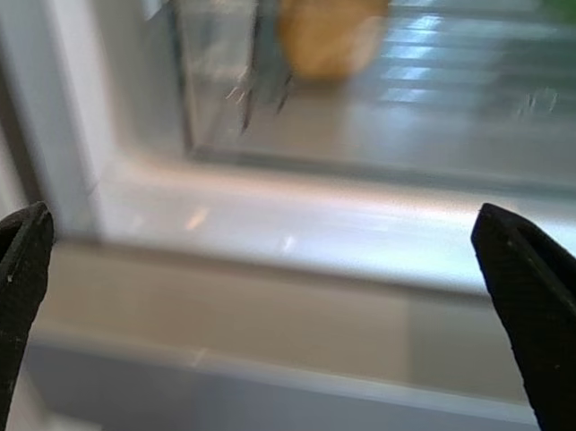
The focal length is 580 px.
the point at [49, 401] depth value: 31.6 cm.
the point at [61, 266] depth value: 30.0 cm.
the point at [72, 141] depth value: 27.4 cm.
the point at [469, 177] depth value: 27.6 cm.
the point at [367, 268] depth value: 30.5 cm.
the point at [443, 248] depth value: 29.2 cm.
